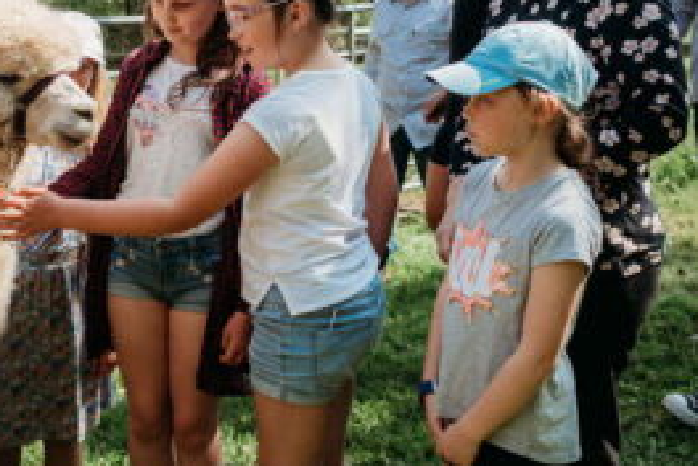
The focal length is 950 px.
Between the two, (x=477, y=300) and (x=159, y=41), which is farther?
(x=159, y=41)

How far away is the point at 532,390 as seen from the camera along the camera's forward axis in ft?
7.43

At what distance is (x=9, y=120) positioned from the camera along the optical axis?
2437 mm

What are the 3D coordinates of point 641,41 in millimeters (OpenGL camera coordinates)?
(734, 496, -2549)

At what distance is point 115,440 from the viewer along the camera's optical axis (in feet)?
13.9

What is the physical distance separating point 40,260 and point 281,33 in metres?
1.27

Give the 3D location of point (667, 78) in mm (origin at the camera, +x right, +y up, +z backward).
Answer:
(800, 403, -2572)

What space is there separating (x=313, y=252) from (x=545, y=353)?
0.59 metres

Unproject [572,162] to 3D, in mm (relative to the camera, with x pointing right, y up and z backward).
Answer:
(516, 172, -2361)

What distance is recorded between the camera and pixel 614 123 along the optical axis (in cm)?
260

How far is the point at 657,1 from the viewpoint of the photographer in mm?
2571

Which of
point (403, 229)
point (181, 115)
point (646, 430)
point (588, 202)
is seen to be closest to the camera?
point (588, 202)

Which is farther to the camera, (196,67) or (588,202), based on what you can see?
(196,67)

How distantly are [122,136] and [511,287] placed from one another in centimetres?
125

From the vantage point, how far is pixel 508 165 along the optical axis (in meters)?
2.40

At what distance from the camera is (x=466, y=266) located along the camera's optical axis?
2.43m

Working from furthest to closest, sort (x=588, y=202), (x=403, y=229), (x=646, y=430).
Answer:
(x=403, y=229), (x=646, y=430), (x=588, y=202)

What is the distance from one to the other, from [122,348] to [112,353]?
1.33 feet

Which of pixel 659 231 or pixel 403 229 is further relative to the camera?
pixel 403 229

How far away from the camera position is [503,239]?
2309 mm

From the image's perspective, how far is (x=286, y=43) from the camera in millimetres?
2436

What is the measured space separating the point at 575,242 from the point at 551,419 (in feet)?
1.39

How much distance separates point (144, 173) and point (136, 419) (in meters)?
0.76
